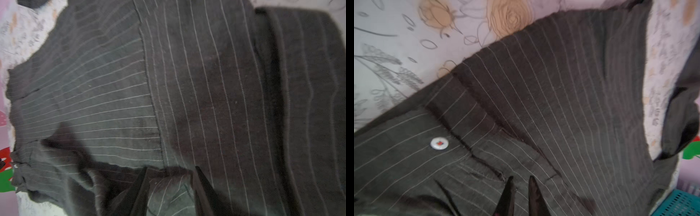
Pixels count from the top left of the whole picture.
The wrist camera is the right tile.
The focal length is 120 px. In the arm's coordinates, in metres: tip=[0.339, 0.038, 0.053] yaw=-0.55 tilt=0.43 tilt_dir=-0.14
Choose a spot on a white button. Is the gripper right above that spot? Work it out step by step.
White button: at (439, 143)
Going straight down, the gripper lands at: (507, 155)
Offset right in the picture ≈ -0.055 m
Offset up in the picture ≈ 0.028 m
Picture right, in the arm's axes = (cos(yaw), sin(yaw)) = (cos(-0.55), sin(-0.55)) = (0.853, -0.523)
Picture up, in the arm's axes = (-sin(yaw), cos(yaw)) = (0.523, 0.853)
Move = offset right * picture right + offset up * picture up = -0.055 * (0.853, -0.523) + 0.028 * (0.523, 0.853) = (-0.032, 0.053) m
Target = tip + move = (0.339, 0.038) + (-0.032, 0.053) = (0.307, 0.091) m
Length of the move = sqrt((-0.032)^2 + 0.053^2) = 0.062 m
Lined up (within 0.02 m)? 0.062 >= 0.02, so no
